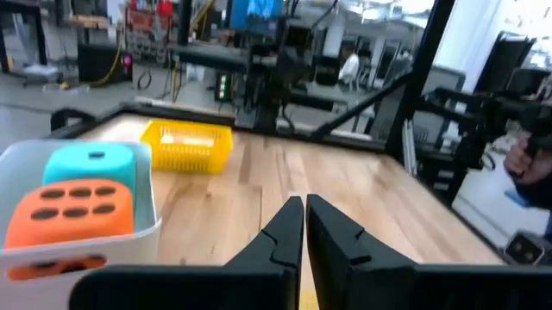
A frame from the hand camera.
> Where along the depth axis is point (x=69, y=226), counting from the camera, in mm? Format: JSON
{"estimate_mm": 204}
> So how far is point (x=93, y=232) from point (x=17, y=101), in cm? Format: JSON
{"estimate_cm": 396.9}
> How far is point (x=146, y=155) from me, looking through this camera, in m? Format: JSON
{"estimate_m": 0.361}
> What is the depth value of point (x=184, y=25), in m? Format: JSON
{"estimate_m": 1.178}
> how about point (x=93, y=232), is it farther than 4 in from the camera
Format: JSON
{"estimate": true}
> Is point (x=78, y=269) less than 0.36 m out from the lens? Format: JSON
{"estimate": true}
